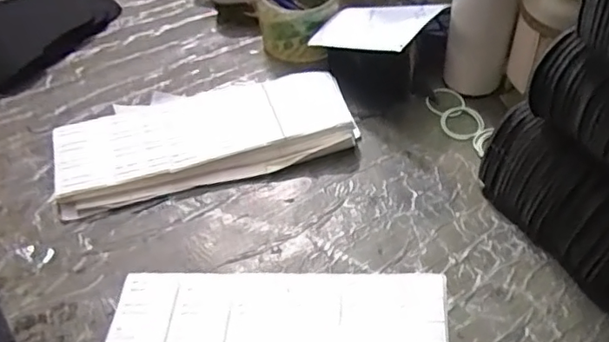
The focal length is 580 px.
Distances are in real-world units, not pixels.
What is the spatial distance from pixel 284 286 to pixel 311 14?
0.29 m

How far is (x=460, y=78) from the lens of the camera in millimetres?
607

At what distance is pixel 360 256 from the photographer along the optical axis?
0.49 metres

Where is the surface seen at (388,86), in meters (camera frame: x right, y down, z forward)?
(0.091, -0.089, 0.612)

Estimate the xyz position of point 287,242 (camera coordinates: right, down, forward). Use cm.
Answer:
(-1.1, 6.1, 50.8)

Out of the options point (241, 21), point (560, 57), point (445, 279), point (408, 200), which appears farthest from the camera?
point (241, 21)

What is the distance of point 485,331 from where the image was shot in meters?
0.44

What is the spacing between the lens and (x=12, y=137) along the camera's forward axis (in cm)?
60.5

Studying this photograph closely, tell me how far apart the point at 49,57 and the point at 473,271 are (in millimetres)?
493

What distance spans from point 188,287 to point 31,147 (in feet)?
0.71

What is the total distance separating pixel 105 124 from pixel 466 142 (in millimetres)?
341

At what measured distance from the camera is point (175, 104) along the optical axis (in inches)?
24.02

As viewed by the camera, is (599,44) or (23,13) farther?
(23,13)

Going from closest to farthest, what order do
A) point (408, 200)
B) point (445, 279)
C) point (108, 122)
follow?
point (445, 279) → point (408, 200) → point (108, 122)

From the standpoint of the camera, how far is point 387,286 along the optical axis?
1.553 ft

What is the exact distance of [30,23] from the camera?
0.71 metres

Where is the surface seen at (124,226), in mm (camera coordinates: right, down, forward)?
(-146, 47, 534)

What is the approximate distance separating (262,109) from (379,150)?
4.61 inches

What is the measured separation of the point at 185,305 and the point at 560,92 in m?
0.33

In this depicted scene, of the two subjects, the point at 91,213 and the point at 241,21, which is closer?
the point at 91,213

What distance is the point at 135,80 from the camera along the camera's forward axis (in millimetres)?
649

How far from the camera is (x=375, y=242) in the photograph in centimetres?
50.2

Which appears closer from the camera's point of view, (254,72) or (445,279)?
(445,279)
